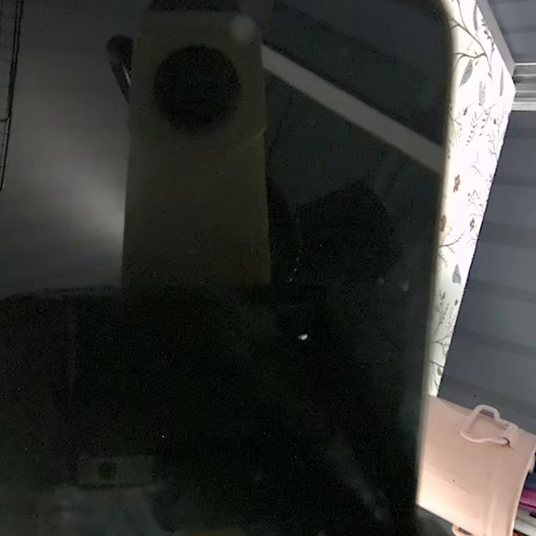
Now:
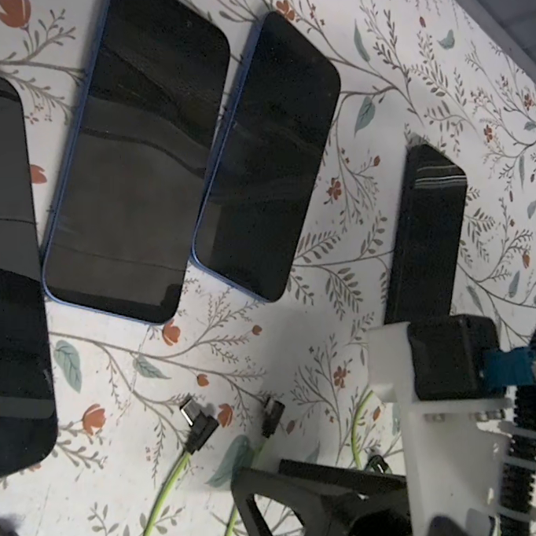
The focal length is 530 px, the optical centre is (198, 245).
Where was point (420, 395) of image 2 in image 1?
moved
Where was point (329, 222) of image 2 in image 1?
hidden
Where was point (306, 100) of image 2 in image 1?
out of view
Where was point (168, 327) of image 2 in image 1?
out of view
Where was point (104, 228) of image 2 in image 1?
out of view
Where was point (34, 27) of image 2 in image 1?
out of view
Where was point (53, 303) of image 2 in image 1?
out of view
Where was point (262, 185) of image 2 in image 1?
out of view
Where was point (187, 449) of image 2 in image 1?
out of view
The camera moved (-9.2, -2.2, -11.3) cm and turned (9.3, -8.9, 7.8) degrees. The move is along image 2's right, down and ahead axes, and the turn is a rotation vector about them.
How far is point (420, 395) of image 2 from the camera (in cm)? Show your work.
Same point in image 1: it moved, so can't triangulate
Estimated depth ≈ 20.1 cm
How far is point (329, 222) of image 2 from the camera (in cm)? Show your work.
Same point in image 1: hidden, so can't triangulate
Estimated depth ≈ 34.0 cm
